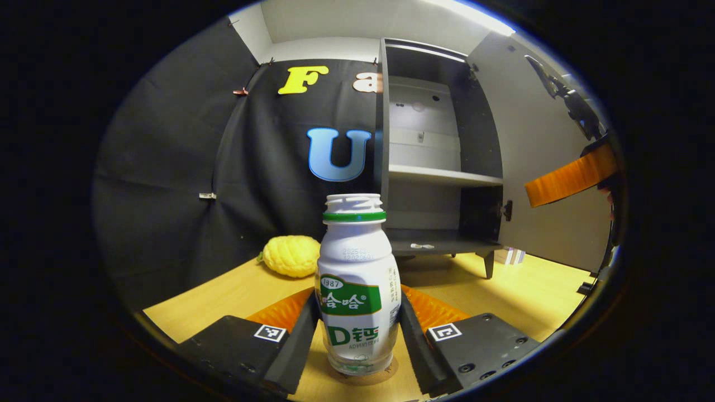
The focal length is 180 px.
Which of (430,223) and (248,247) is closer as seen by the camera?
(430,223)

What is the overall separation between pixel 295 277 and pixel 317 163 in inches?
22.33

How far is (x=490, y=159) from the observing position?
44.6 centimetres

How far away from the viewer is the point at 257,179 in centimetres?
77.4

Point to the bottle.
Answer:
(356,285)

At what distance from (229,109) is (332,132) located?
649 millimetres

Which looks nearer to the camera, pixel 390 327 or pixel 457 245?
pixel 390 327

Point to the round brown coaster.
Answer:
[369,378]

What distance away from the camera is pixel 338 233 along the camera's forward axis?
102 mm

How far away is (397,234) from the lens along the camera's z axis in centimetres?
55.1

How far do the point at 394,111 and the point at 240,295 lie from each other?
885 millimetres

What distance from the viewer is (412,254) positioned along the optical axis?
15.44 inches

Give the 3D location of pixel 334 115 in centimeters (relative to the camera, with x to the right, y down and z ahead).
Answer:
(-10.4, -50.8, 80.3)

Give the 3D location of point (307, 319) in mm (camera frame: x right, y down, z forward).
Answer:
(-30, 84, 89)

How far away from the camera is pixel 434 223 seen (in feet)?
2.087

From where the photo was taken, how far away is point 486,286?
37.3cm

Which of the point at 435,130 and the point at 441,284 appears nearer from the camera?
the point at 441,284

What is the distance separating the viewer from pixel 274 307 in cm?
9.4
